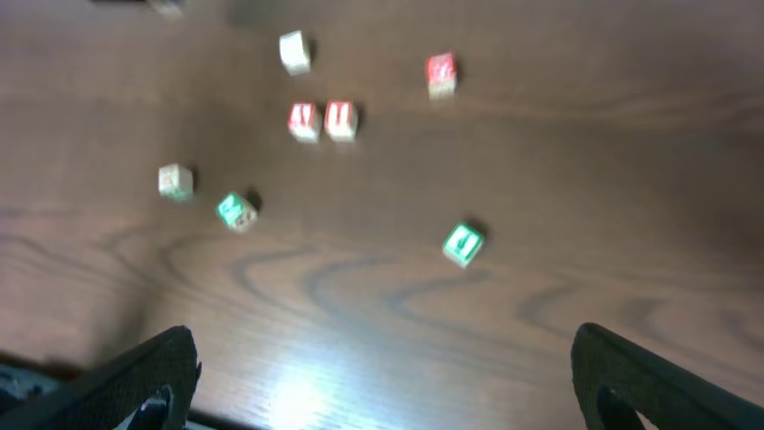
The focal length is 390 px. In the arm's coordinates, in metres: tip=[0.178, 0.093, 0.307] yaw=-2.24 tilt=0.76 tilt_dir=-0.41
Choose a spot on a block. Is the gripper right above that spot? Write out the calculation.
Block: at (462, 244)
Going straight down, the gripper lands at: (454, 337)
Error right in the picture ≈ 0.014 m
Error up in the picture ≈ 0.089 m
Picture right, in the arm's axes = (cos(yaw), sin(yaw)) = (cos(-2.24), sin(-2.24)) = (-0.620, -0.784)
Picture up, in the arm's axes = (-sin(yaw), cos(yaw)) = (0.784, -0.620)
Move = error right · picture right + error up · picture up = 0.014 · (-0.620, -0.784) + 0.089 · (0.784, -0.620) = (0.061, -0.066) m
Goal = tip + move = (0.178, 0.093) + (0.061, -0.066) = (0.239, 0.027) m
Length of the move = √(0.061² + (-0.066)²) = 0.090 m
Lined up (within 0.02 m)? 0.090 ≥ 0.02, so no
